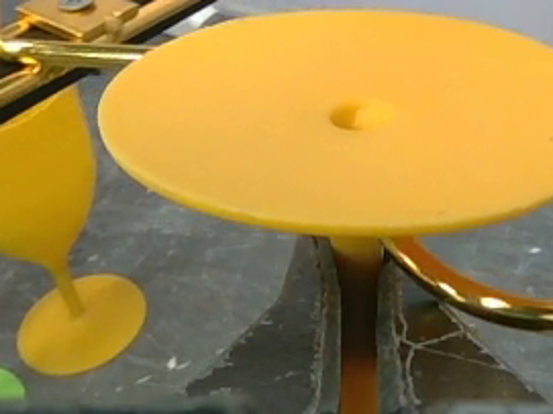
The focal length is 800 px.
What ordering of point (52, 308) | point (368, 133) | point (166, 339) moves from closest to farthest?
1. point (368, 133)
2. point (166, 339)
3. point (52, 308)

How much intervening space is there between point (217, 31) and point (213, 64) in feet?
0.04

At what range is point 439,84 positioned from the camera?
0.12 meters

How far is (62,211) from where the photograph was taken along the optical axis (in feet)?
1.31

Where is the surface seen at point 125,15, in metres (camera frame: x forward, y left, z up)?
(0.162, 0.030, 0.039)

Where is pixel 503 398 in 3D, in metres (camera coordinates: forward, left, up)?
(0.075, -0.022, -0.018)

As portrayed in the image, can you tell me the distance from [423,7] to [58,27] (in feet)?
1.66

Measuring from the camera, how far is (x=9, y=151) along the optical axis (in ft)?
1.20

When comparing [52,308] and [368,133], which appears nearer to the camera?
[368,133]

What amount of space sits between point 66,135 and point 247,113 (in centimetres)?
28.2

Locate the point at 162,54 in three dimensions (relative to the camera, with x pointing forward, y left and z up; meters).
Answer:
(0.132, 0.018, 0.025)

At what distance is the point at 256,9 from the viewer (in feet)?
2.42

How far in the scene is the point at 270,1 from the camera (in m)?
0.72

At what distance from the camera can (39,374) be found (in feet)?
1.54

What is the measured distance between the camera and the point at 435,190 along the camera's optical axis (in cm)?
9.7

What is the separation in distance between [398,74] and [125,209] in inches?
17.93

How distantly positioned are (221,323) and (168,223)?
101 mm

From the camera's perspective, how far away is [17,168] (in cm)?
37.2

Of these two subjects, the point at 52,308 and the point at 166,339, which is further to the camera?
the point at 52,308

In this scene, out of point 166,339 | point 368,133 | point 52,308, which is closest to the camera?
point 368,133

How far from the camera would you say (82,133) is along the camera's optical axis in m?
0.40
